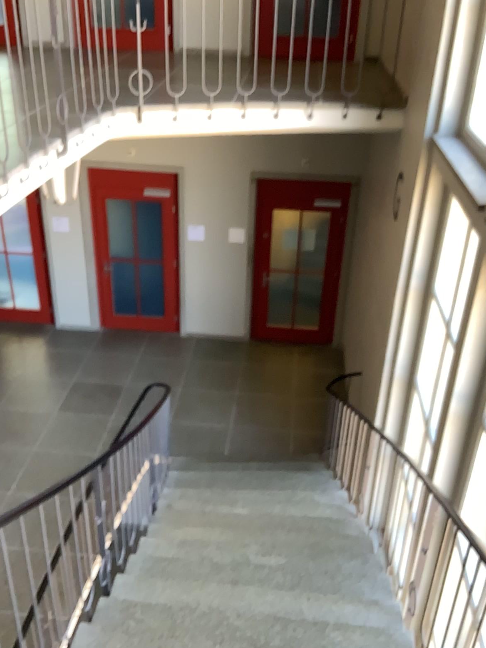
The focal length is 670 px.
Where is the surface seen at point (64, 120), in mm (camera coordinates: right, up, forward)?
(-1146, 1305, 4300)

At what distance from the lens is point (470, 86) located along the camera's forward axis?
422 centimetres

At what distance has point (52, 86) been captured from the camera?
4.17m

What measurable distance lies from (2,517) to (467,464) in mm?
2538

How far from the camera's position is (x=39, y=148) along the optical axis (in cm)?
407

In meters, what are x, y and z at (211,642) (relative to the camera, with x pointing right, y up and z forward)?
(-0.15, -1.49, 3.16)

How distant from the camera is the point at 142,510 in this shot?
476 centimetres

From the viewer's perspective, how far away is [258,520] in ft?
16.1

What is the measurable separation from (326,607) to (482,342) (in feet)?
5.36

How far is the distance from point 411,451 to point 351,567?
92 cm

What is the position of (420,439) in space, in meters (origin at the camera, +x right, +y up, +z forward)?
(1.23, -0.80, 4.66)

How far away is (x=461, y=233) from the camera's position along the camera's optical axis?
4457 mm

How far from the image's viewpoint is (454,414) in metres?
3.91

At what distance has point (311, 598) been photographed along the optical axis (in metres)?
3.69

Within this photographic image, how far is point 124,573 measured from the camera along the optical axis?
3.86m

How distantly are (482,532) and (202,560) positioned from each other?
5.45 ft
